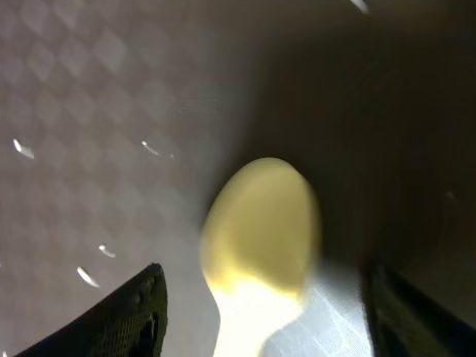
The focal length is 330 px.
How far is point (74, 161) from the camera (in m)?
0.13
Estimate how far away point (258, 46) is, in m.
0.10
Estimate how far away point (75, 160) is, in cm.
13.0
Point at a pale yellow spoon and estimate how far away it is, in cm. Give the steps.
Pixel: (260, 239)
Edges: (201, 250), (311, 268)
Size in the image = √((311 - 201)² + (268 - 250)²) = 111 px
Real size ≈ 3.6 cm
Depth = focal length · real size / size in the image = 330 · 3.6 / 111 = 10.7 cm
